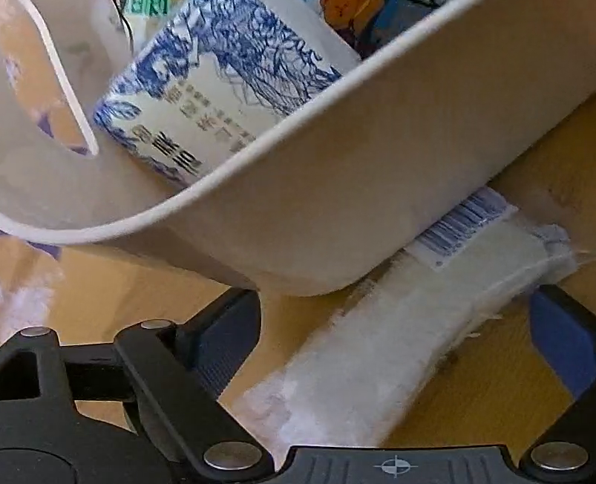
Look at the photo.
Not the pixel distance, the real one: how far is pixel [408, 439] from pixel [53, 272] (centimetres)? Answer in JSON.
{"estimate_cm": 14.3}
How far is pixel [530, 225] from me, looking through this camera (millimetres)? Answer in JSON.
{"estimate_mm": 154}
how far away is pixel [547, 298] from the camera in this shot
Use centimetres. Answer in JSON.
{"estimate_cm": 11.5}
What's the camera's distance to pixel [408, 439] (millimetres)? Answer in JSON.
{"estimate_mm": 155}
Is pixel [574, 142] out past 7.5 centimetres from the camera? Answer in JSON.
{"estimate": true}
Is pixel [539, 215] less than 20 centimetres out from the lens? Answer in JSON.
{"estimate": true}
